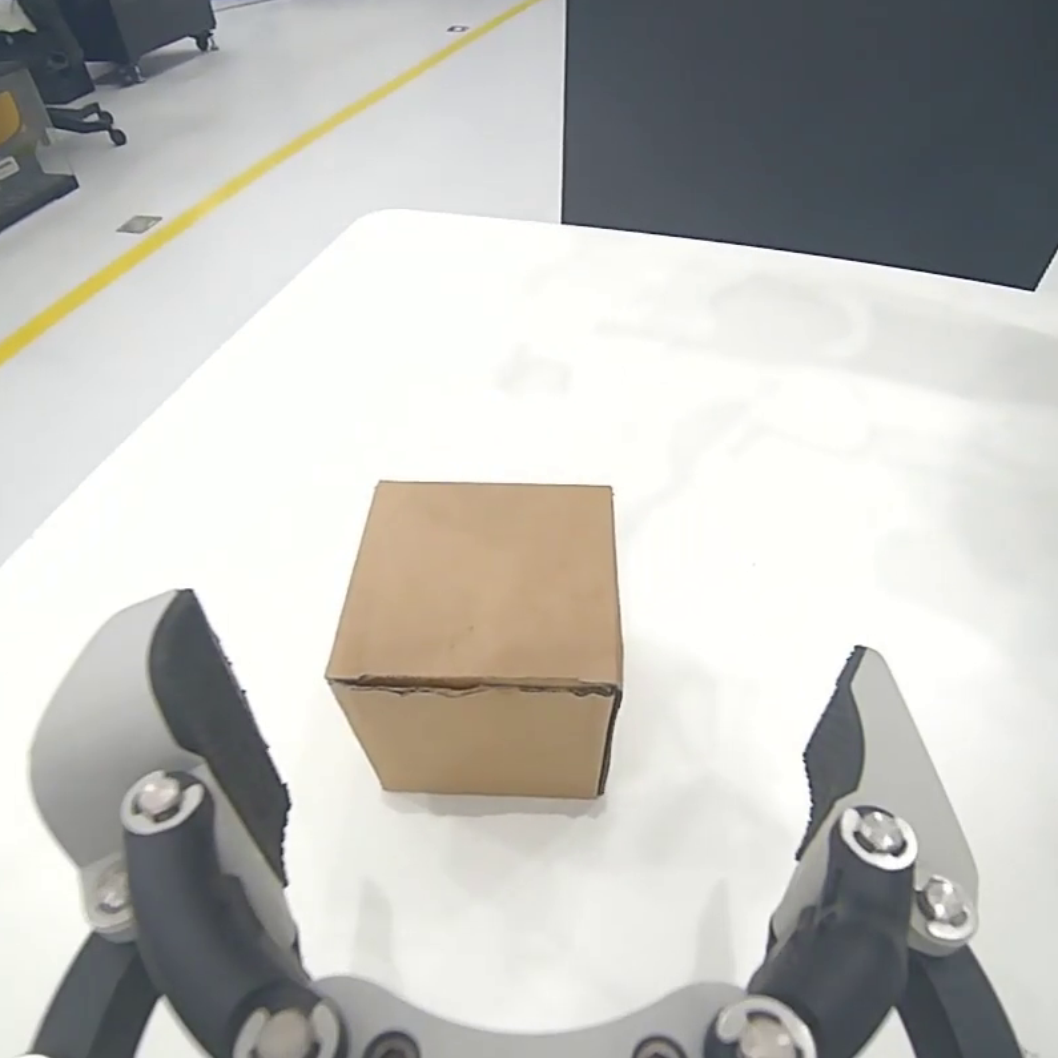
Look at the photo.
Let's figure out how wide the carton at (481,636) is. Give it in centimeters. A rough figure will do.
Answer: 8 cm
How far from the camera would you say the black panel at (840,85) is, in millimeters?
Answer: 779 mm
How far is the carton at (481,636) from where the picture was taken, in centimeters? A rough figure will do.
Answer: 18 cm
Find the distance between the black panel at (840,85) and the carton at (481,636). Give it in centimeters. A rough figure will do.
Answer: 101 cm
